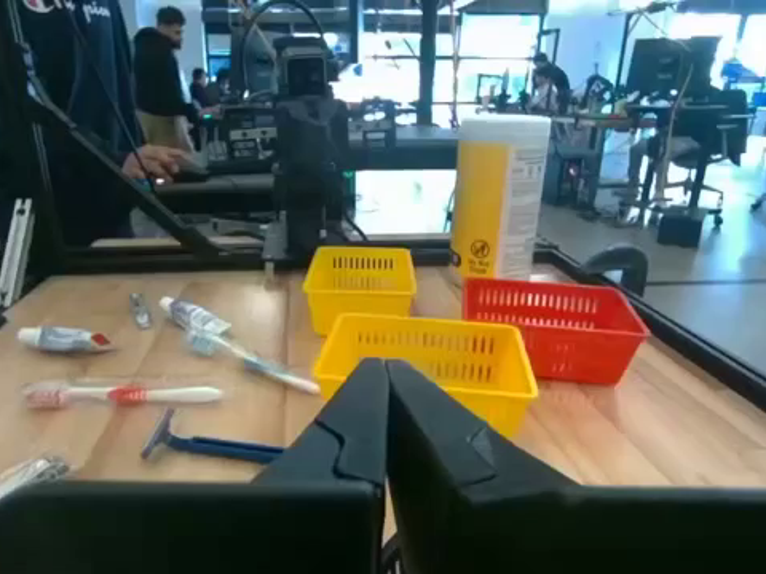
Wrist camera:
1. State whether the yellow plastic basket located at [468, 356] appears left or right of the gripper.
right
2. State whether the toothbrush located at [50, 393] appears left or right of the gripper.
left
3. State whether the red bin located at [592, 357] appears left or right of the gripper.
right
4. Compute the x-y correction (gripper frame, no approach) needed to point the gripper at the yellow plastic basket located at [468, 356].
right 0.094 metres, down 0.148 metres
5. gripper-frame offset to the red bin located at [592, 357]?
right 0.202 metres, down 0.152 metres, forward 0.295 metres
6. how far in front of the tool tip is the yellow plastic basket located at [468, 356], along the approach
0.290 metres
